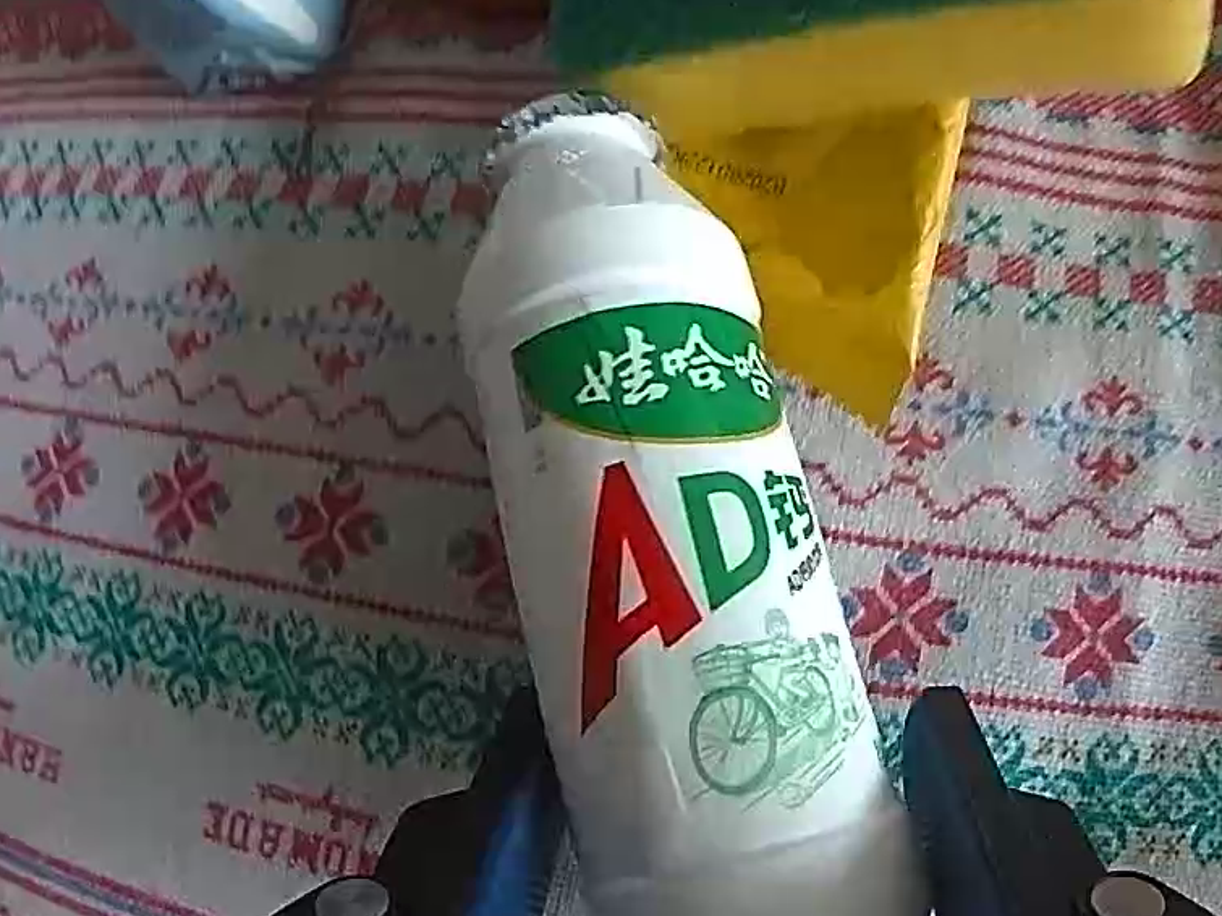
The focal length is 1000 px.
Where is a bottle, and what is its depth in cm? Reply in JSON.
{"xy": [738, 824], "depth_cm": 9.3}
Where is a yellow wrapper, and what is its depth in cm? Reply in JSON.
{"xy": [837, 211], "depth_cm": 13.8}
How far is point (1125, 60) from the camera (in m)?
0.109
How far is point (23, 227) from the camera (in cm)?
15.8
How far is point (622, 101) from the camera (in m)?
0.130
